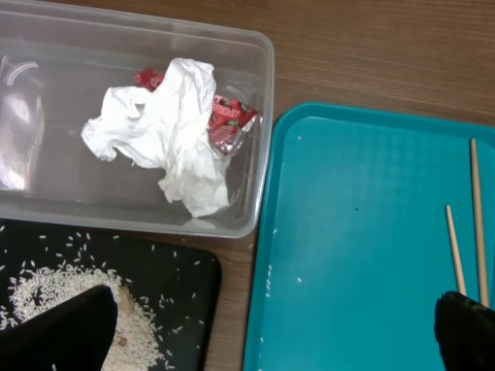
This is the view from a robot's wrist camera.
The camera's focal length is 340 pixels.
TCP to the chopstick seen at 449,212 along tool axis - 11.0 in
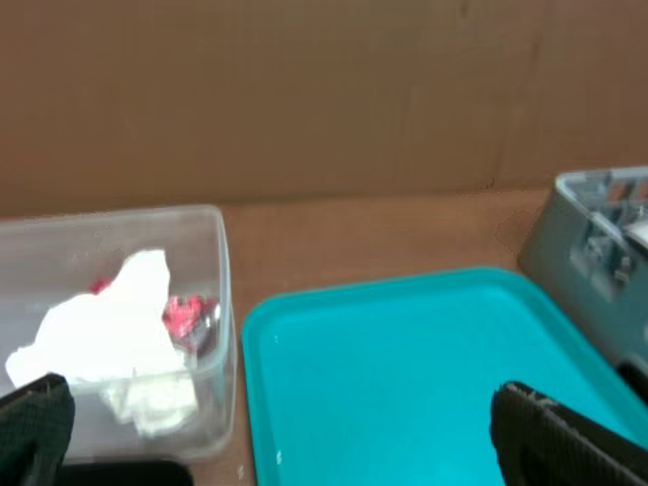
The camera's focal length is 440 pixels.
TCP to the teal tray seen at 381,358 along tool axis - 9.5 in
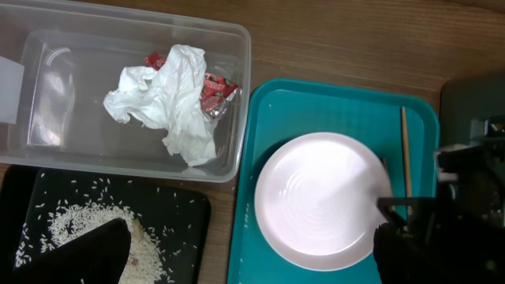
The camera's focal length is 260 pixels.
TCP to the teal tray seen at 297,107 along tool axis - 12.4 in
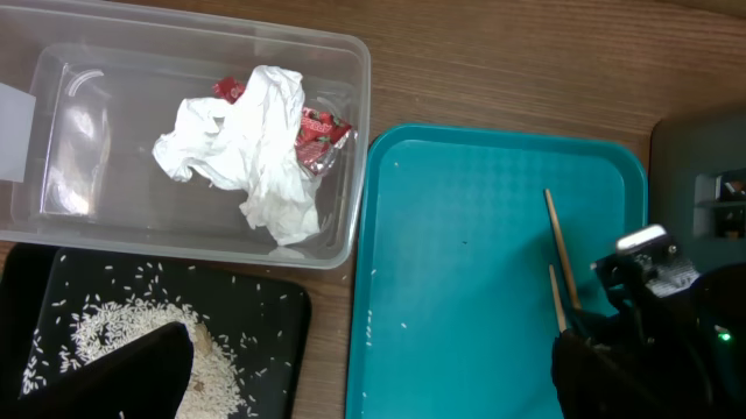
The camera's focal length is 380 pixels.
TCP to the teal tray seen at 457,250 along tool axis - 10.5 in
